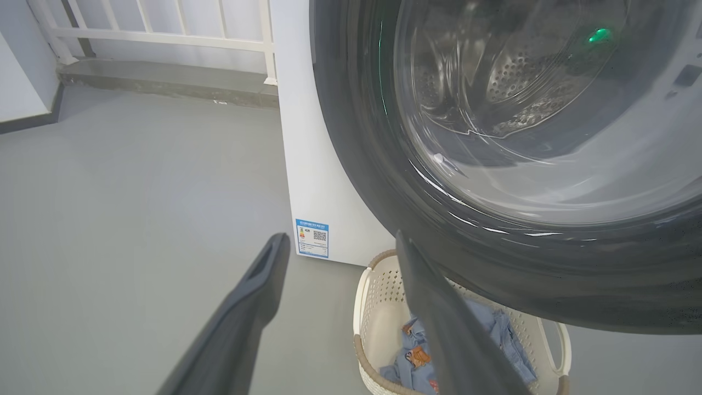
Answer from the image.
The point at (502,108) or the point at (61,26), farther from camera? the point at (61,26)
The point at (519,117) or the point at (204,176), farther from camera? the point at (204,176)
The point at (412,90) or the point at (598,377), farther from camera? the point at (598,377)
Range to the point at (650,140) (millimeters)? 327 millimeters
